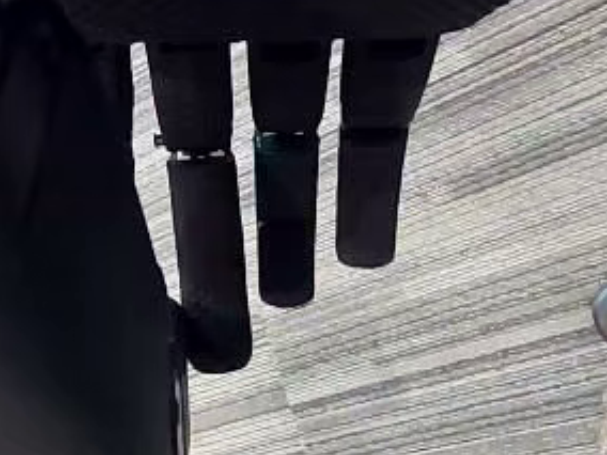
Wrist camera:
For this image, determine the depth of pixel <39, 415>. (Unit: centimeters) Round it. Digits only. 7
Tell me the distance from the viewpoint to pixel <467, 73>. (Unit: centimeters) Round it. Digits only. 61
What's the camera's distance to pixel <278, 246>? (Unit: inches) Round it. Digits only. 6
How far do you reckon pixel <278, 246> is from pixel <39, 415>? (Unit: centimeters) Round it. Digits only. 9
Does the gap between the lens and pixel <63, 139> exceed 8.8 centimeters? no
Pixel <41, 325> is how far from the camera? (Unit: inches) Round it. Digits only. 2
